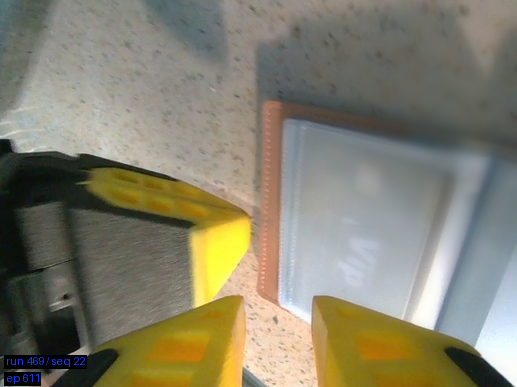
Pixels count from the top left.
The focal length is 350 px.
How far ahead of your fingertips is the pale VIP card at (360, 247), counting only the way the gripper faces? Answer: 36 millimetres
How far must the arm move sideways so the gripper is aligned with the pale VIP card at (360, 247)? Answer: 31 millimetres right
